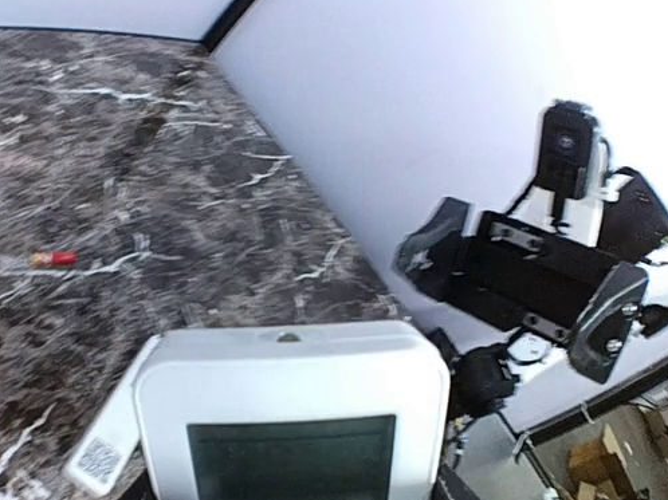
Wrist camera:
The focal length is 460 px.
Prompt: Need the farther of the surface at (230,18) and the surface at (495,87) from the camera. Answer in a sentence.
Response: That's the surface at (230,18).

Prompt: what is distance of the surface at (436,377) to the camera
[cm] Tell me briefly.
Response: 7.7 cm from the camera.

Prompt: The surface at (46,414) is less than 70 cm from camera, true? True or false?
Response: True

Prompt: Which one is closer up, the surface at (274,154) or the surface at (436,485)? Answer in a sentence.
Response: The surface at (436,485) sits closer.

